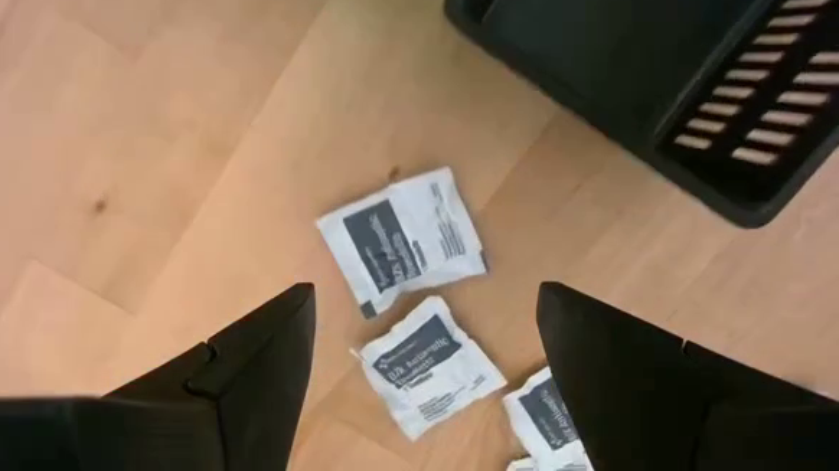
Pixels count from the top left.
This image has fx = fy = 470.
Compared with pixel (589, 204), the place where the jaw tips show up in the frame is lower.
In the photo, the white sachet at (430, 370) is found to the right of the gripper.
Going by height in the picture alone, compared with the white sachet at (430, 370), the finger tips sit higher.
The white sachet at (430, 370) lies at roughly 20.1 centimetres from the camera.
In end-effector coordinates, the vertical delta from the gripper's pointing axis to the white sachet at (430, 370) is 7.6 centimetres down.
